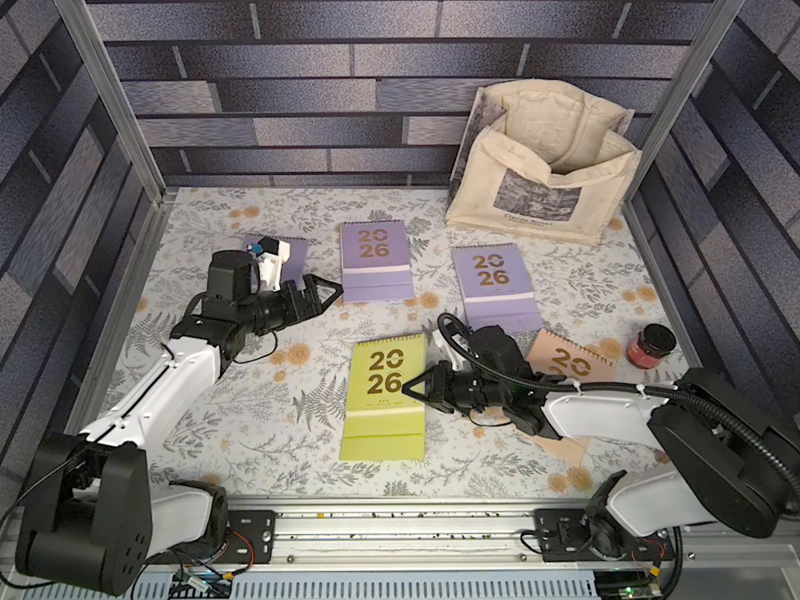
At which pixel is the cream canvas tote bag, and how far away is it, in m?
(547, 157), 1.150 m
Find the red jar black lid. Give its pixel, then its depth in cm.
(649, 345), 87.9 cm
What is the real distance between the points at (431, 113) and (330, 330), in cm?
53.5
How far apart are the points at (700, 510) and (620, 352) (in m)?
0.48
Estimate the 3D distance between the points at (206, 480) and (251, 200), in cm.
63.8
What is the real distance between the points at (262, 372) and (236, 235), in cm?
35.4
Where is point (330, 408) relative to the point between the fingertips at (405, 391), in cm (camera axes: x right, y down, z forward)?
-13.3, 4.1, 3.2
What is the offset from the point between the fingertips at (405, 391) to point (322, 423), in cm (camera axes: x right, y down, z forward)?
-14.7, 6.1, 1.4
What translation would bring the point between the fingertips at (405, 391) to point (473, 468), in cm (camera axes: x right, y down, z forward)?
11.1, 11.9, -3.1
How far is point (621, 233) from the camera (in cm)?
115.3
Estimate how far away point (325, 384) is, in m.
0.92
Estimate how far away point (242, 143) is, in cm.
117.2
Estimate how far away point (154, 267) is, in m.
1.09
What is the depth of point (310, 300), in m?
0.74
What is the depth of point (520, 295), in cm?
103.2
